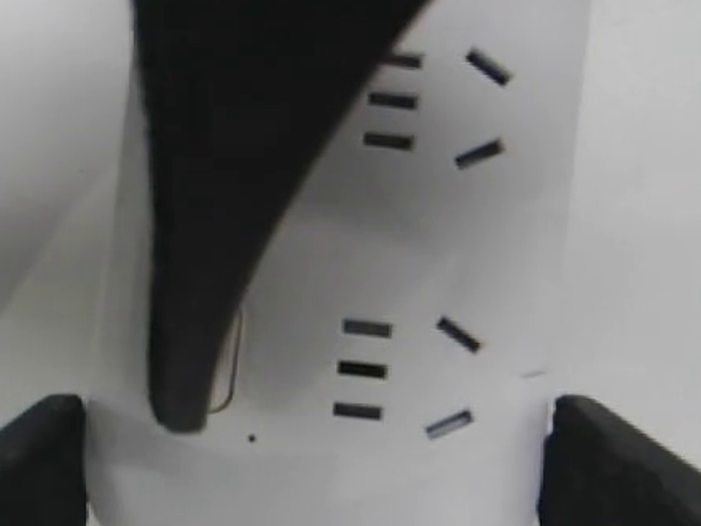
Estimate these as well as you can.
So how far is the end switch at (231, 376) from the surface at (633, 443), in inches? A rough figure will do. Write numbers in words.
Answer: two inches
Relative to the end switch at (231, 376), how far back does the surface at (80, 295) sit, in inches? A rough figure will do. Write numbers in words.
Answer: one inch
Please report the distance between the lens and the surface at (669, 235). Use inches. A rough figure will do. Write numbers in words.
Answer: six inches
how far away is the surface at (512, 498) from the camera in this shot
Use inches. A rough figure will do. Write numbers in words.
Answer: five inches
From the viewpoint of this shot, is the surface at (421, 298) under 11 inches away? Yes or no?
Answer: yes
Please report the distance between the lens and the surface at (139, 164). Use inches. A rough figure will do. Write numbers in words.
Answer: five inches
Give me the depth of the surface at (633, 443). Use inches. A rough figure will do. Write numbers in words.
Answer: four inches
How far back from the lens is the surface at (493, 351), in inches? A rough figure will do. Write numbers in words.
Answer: five inches
